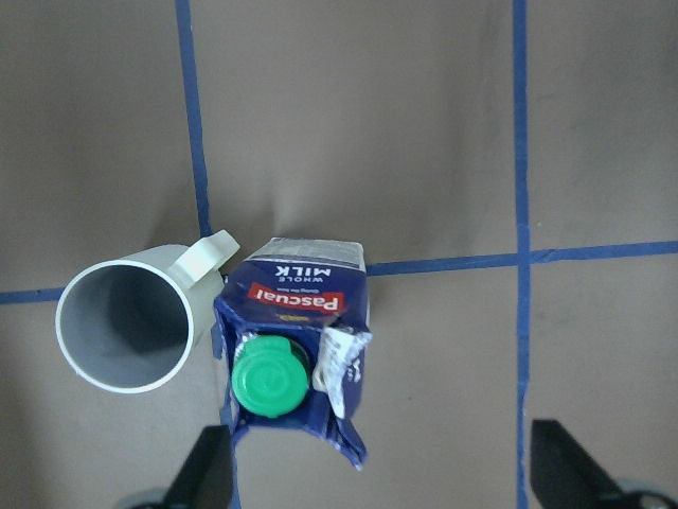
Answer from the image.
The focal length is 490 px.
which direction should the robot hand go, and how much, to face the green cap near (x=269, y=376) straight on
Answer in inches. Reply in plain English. The end effector points straight at the green cap near (x=269, y=376) after shifting 1.6 in to the left and 0.3 in up.
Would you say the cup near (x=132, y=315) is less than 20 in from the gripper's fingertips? yes
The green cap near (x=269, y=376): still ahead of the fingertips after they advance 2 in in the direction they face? no
